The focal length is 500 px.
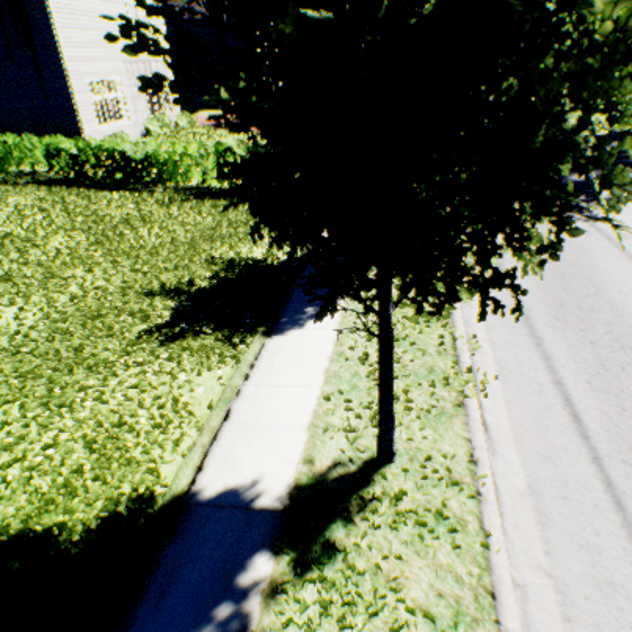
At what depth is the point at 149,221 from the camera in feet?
46.3

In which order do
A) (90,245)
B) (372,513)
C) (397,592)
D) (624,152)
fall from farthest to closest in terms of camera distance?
(624,152) → (90,245) → (372,513) → (397,592)

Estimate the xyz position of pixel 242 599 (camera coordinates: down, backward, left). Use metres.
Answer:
(2.47, -4.25, 0.64)

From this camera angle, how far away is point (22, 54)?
20.6m

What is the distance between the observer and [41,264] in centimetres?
1110

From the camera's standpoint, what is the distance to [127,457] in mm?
5944

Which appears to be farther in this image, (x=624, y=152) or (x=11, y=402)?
(x=624, y=152)

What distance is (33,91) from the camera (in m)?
21.2

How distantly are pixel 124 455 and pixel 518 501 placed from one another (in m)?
4.52

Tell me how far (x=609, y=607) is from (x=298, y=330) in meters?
5.79

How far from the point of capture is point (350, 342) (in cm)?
816

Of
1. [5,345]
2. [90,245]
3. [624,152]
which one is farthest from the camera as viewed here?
[624,152]

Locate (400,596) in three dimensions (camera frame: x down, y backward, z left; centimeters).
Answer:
(235, -410, -70)

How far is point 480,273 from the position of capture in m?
3.14

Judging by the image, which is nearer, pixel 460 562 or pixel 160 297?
pixel 460 562

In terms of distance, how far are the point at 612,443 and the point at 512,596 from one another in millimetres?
2622

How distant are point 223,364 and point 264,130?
16.3 feet

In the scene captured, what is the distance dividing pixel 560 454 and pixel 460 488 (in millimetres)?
1431

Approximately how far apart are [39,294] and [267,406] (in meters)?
6.06

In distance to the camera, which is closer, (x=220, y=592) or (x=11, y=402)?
(x=220, y=592)

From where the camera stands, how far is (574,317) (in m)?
8.57

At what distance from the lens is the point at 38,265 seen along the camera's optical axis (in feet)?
36.4

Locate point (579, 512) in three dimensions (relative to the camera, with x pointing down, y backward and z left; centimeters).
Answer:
(197, -496, -263)
